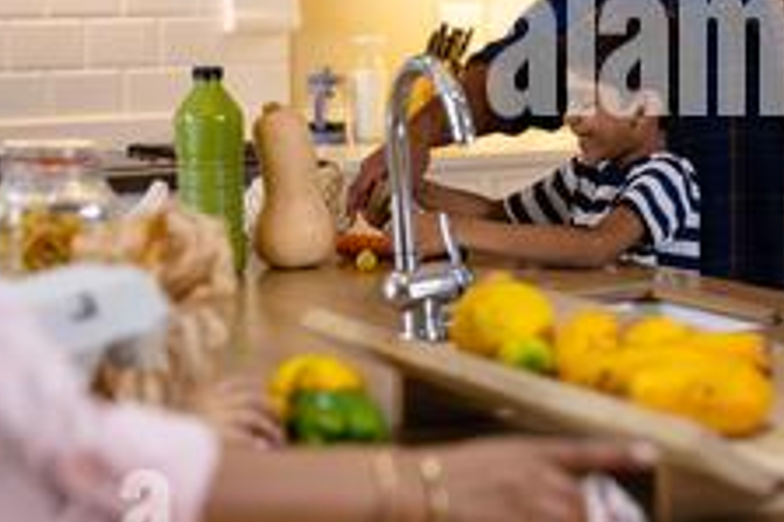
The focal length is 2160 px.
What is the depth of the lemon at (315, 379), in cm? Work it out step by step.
Edges: (268, 403), (359, 371)
Physical size ≈ 7.7 cm
Size in pixels = sqrt((359 - 268)^2 + (403 - 371)^2) = 96 px
Distance = focal length * physical size / size in pixels = 2160 * 7.7 / 96 = 173.2 cm
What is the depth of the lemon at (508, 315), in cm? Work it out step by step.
Edges: (450, 315), (555, 315)
Physical size ≈ 8.6 cm
Size in pixels = 555 - 450 = 105 px
Distance = focal length * physical size / size in pixels = 2160 * 8.6 / 105 = 176.9 cm
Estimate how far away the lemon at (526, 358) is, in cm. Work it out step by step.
Edges: (499, 348), (556, 363)
Physical size ≈ 4.6 cm
Size in pixels = sqrt((556 - 499)^2 + (363 - 348)^2) = 59 px
Distance = focal length * physical size / size in pixels = 2160 * 4.6 / 59 = 168.4 cm
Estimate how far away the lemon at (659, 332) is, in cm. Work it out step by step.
Edges: (624, 332), (688, 329)
Physical size ≈ 5.0 cm
Size in pixels = sqrt((688 - 624)^2 + (332 - 329)^2) = 64 px
Distance = focal length * physical size / size in pixels = 2160 * 5.0 / 64 = 168.8 cm
